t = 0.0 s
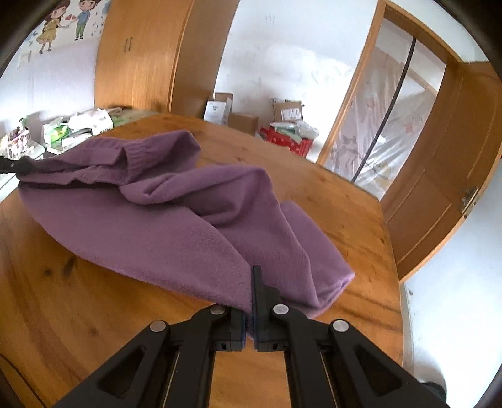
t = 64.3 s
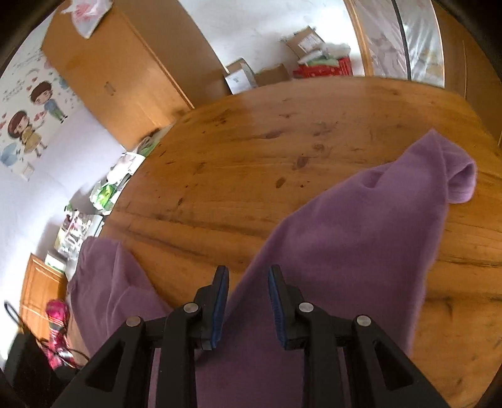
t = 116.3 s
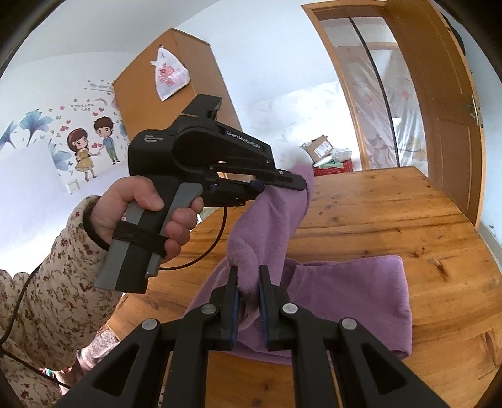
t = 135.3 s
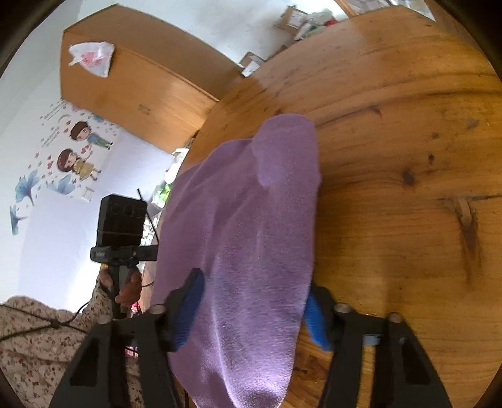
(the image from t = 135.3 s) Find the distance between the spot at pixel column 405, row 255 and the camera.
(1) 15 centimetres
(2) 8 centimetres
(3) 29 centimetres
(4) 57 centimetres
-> 2
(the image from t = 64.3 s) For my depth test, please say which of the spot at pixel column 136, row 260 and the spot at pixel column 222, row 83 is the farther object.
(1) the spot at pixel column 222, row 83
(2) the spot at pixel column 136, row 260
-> 1
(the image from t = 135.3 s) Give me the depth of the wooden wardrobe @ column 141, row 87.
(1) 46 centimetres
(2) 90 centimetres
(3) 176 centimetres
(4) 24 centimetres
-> 2
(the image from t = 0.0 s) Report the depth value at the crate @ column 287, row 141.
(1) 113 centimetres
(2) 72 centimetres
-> 1
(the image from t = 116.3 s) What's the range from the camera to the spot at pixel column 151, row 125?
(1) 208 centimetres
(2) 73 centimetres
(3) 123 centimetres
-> 3
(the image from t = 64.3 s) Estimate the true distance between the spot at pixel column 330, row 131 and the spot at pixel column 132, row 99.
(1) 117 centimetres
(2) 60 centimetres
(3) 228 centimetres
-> 1
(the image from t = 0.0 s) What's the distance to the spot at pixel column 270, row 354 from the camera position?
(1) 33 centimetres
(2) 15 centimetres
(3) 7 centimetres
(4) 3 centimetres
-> 2
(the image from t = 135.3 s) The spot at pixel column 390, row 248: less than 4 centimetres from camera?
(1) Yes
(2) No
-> 2
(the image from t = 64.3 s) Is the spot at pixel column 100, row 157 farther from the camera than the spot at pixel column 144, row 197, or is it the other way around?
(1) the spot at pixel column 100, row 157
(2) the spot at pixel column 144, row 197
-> 1
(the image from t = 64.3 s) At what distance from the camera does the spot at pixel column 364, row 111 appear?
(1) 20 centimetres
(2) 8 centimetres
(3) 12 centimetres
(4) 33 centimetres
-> 1
